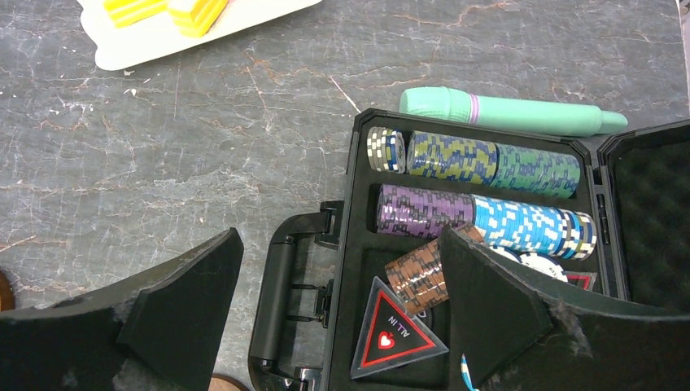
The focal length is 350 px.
What's the fingertip-to-target distance if the target is the poker chip case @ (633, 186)? -> Around 28.1 cm.
If the gripper moves 60 cm in the direction it points, is it still short of the white scalloped stand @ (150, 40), or not? Answer yes or no. -> No.
distance left right from fingers to the white scalloped stand? -> Left by 20.3 cm.
